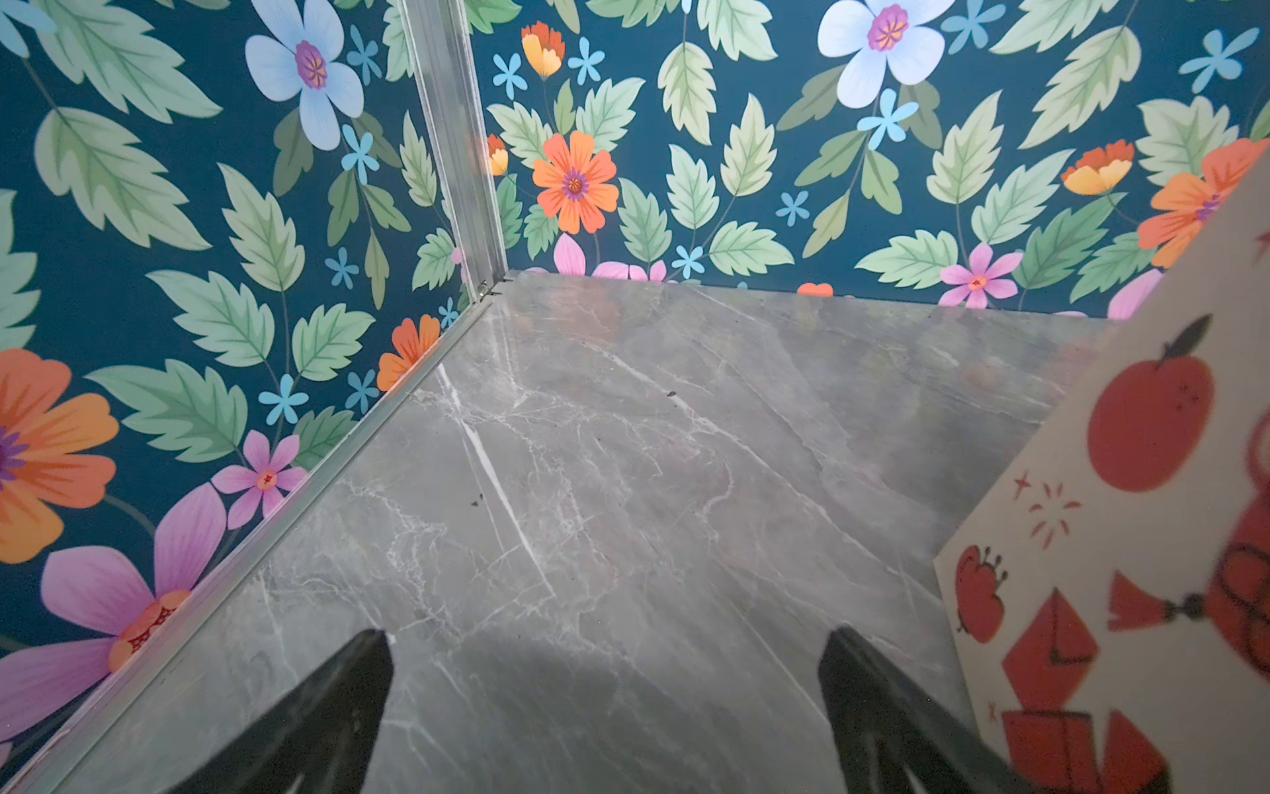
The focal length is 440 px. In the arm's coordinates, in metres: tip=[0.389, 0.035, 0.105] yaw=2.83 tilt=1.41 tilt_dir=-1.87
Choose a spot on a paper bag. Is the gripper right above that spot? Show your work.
Paper bag: pixel (1133, 550)
Spot straight below the gripper: below the picture
Gap right in the picture: about 0.132 m
Gap up in the picture: about 0.021 m
Picture right, in the arm's axes = (cos(yaw), sin(yaw)) = (cos(2.83), sin(2.83)) = (-0.952, 0.307)
Picture up, in the arm's axes = (-sin(yaw), cos(yaw)) = (-0.307, -0.952)
Move = gap right * picture right + gap up * picture up = 0.132 * (-0.952, 0.307) + 0.021 * (-0.307, -0.952) = (-0.132, 0.021) m
Target = tip + move = (0.389, 0.035) + (-0.132, 0.021) = (0.257, 0.056) m
Distance to move = sqrt((-0.132)^2 + 0.021^2) = 0.134 m
Lined up (within 0.02 m)? 0.134 >= 0.02, so no
